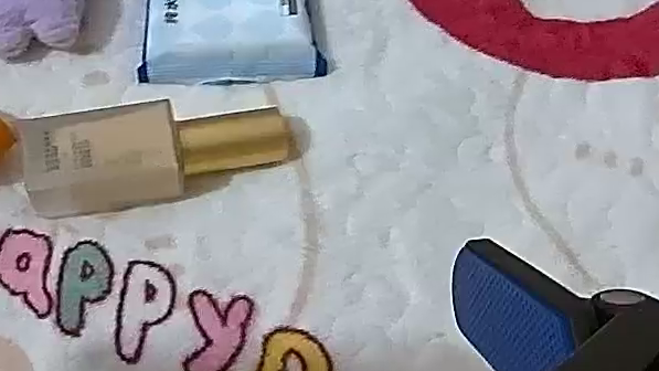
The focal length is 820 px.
### Moving the blue-and-white packet horizontally to reach the bottle: right or left?
Left.

### In this photo, which way must the blue-and-white packet travel vertically to reach the bottle: up or down?
Down.

### Estimate the width of the bottle: is it above 3 centimetres? True or false?
True.

